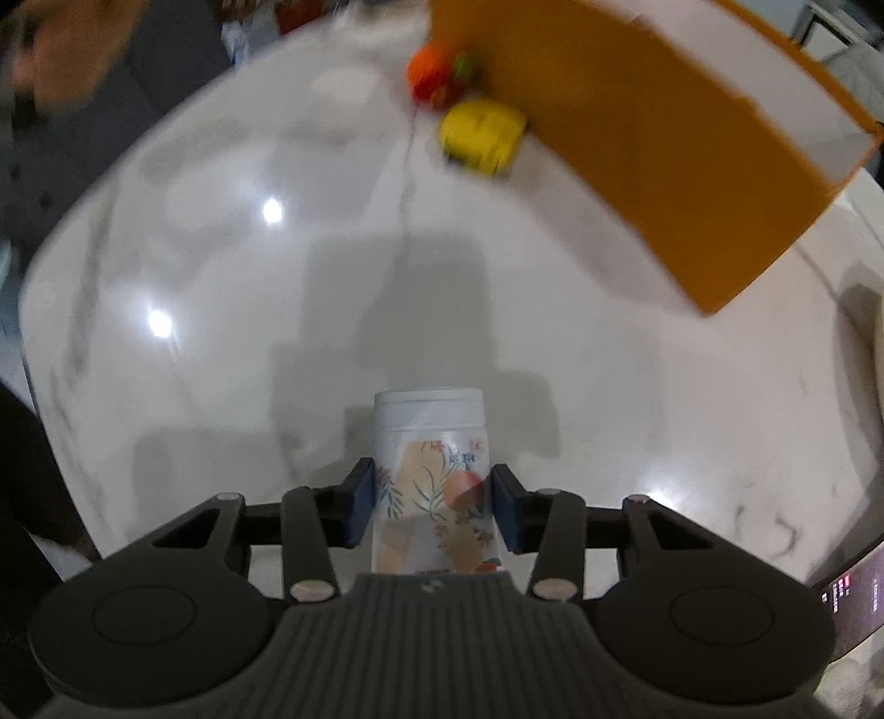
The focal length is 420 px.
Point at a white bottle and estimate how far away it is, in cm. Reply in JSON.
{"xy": [431, 470], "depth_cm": 12.0}
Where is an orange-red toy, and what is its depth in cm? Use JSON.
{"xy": [436, 75], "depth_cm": 23.4}
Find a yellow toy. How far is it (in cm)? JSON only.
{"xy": [480, 135], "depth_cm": 22.1}
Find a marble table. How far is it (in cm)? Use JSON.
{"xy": [248, 249], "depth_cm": 21.0}
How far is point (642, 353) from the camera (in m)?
0.183
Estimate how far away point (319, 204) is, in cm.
21.5
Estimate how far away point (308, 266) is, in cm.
20.3
